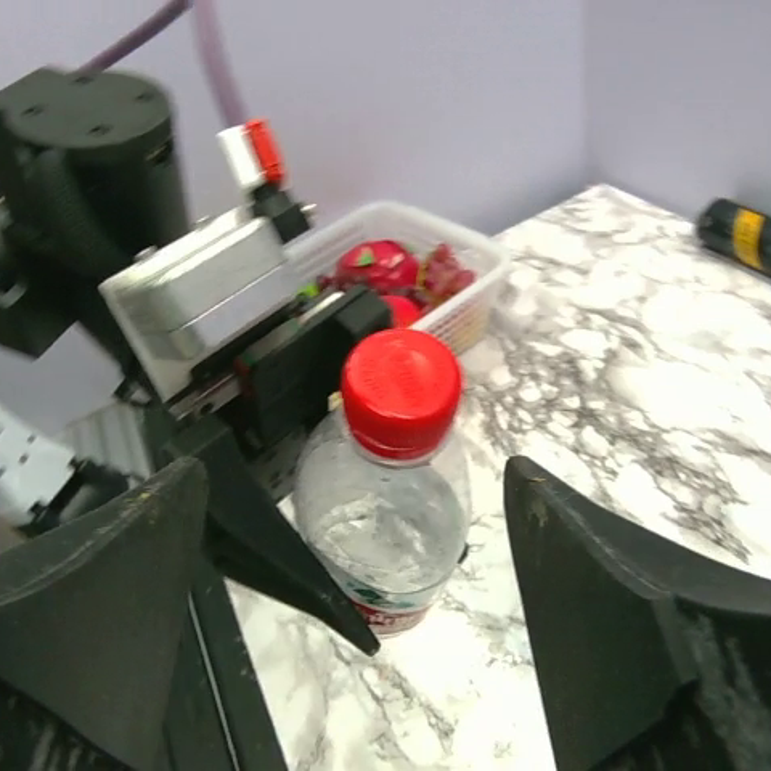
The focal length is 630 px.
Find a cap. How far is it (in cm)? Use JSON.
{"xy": [400, 376], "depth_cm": 15.8}
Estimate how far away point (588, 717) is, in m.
0.090
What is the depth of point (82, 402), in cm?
81.2
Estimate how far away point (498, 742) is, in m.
0.434
